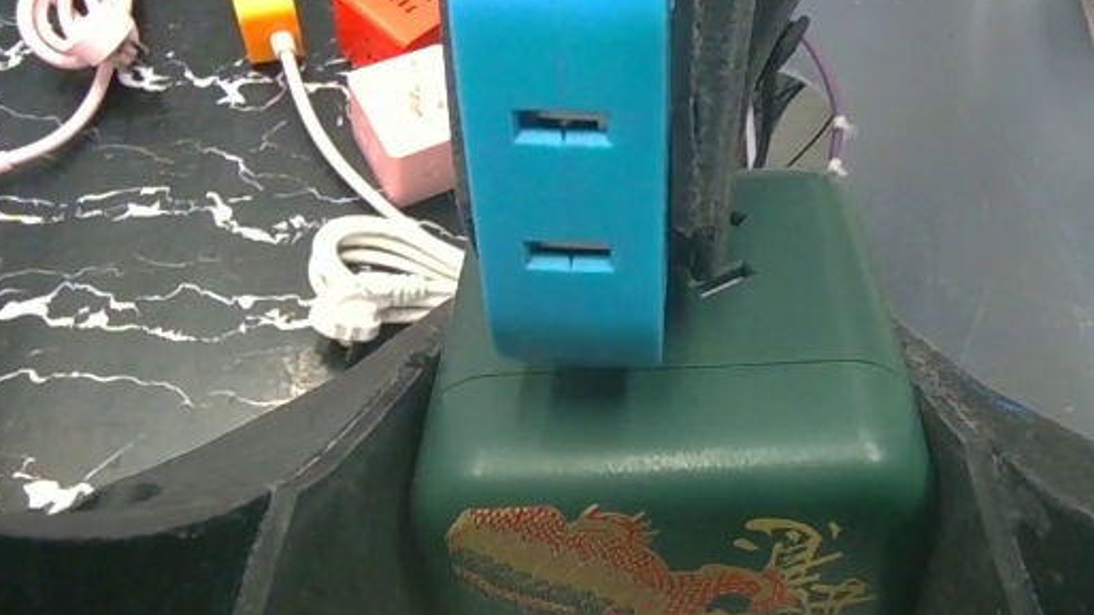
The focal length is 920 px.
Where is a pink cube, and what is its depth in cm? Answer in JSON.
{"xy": [399, 86], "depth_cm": 49.9}
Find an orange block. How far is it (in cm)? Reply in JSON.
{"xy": [386, 1], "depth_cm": 53.1}
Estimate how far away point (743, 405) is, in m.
0.098
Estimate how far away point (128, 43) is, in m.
0.517
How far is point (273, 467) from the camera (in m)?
0.083
